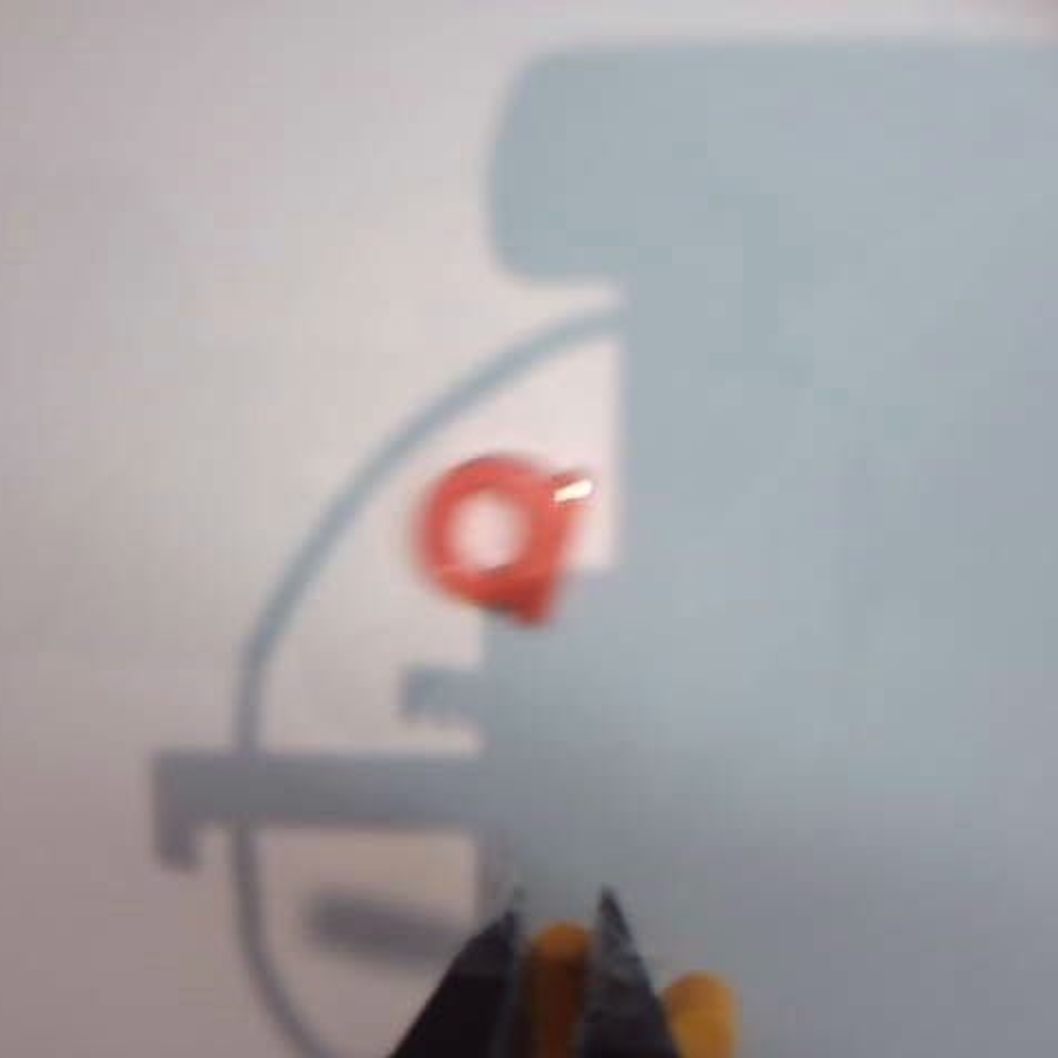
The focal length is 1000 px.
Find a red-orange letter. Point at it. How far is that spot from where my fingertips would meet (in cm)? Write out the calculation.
Where the fingertips would meet: at (556, 916), depth: about 9.6 cm
Red-orange letter: at (501, 536), depth: about 14.3 cm
Forward = object depth - fingertip depth = 14.3 - 9.6 = 4.7 cm
Right of the fingertips: about -1.2 cm
Down from the fingertips: about -3.6 cm
Total distance = sqrt(forward^2 + right^2 + down^2) = sqrt(4.7^2 + (-1.2)^2 + (-3.6)^2) = 6.0 cm
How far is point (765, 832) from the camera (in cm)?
15.0
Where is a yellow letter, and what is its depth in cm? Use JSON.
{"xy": [560, 970], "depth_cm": 9.8}
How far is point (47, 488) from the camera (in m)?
0.15
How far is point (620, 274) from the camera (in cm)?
13.7
